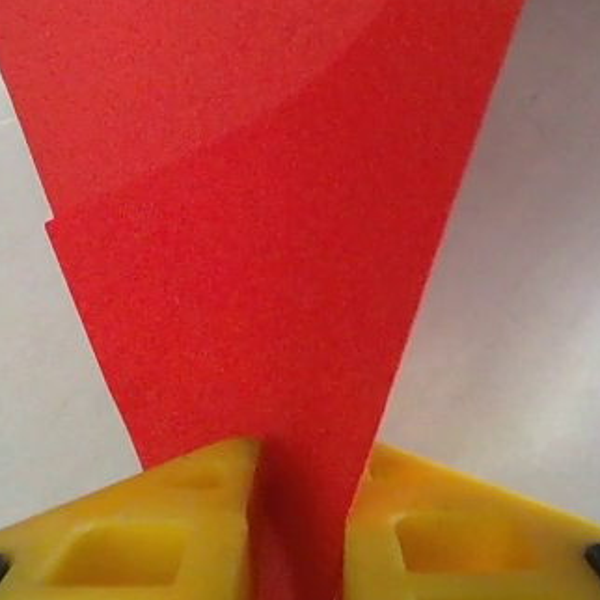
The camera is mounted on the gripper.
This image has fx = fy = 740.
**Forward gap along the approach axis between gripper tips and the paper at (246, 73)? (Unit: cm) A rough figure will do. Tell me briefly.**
3 centimeters or so.

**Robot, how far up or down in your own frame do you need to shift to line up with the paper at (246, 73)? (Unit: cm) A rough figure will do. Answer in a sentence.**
You need 4 centimeters up.

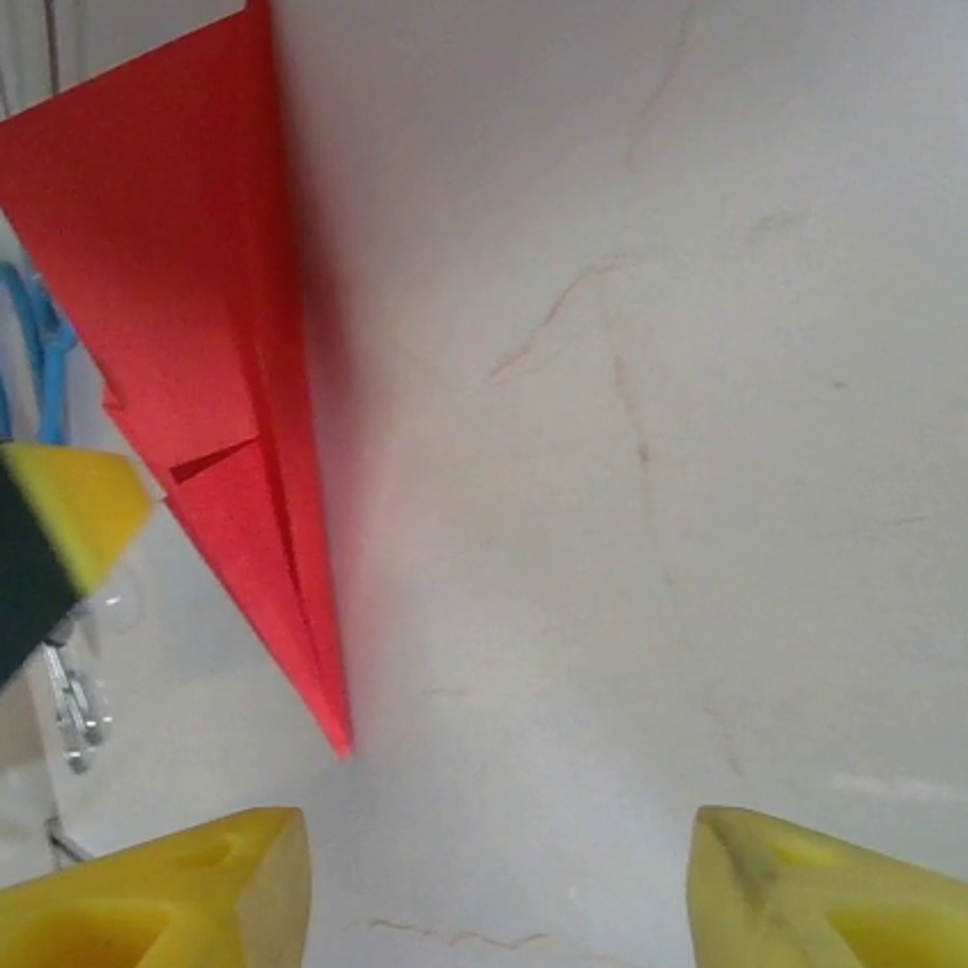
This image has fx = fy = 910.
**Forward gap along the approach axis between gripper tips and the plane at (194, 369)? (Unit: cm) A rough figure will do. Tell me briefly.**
16 centimeters or so.

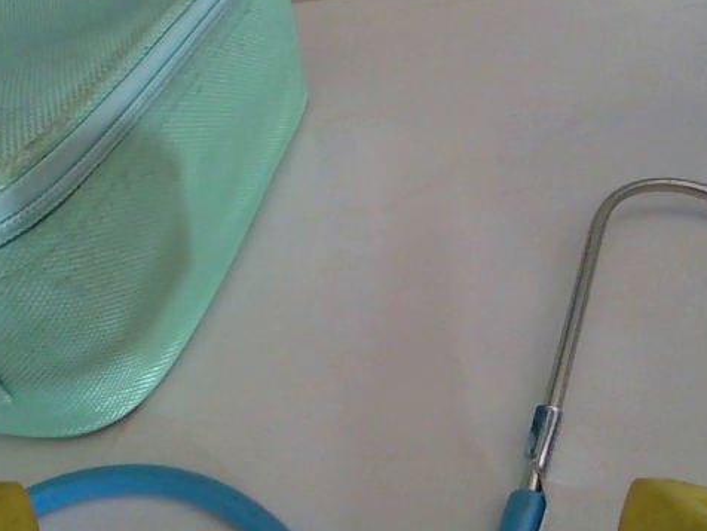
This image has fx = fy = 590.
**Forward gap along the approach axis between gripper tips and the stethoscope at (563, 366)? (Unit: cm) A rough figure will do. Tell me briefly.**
8 centimeters or so.

